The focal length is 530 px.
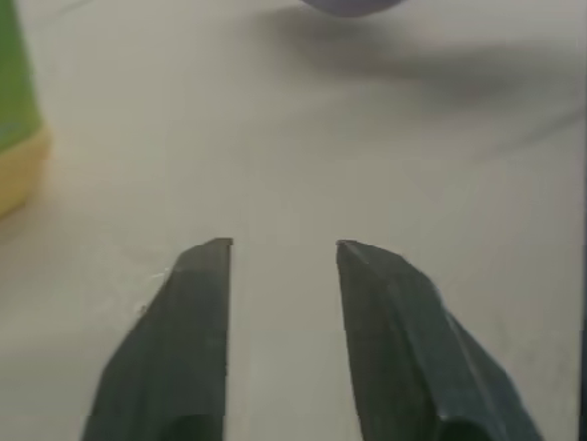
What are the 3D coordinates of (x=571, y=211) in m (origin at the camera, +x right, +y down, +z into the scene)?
(0.144, -0.005, 0.284)

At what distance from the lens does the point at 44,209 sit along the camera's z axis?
0.235 metres

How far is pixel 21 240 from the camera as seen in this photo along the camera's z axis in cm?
22.1

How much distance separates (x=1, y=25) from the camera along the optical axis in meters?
0.175

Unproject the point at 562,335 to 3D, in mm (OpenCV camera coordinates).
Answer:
(110, 47, 222)

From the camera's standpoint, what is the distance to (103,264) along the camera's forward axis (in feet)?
0.710

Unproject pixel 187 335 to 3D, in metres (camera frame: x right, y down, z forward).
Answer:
(-0.014, 0.015, 0.066)

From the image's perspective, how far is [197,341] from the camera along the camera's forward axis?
65mm

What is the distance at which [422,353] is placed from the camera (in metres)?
0.064

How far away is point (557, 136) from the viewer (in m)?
0.334

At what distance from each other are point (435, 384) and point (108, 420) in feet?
0.124

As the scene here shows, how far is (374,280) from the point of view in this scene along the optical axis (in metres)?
0.077

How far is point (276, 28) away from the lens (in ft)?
1.296

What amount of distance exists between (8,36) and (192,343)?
0.166 metres
